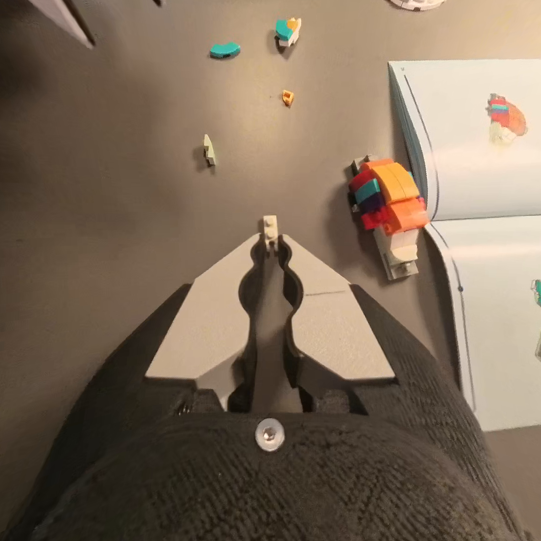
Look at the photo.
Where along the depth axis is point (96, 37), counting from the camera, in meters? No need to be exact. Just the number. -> 0.17
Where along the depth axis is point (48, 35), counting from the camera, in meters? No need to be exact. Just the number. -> 0.17
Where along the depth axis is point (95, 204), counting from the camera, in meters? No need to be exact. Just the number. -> 0.15
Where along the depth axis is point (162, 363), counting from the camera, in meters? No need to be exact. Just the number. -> 0.07
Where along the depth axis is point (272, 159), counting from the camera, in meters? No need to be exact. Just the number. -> 0.16
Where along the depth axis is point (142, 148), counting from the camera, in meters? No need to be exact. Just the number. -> 0.16
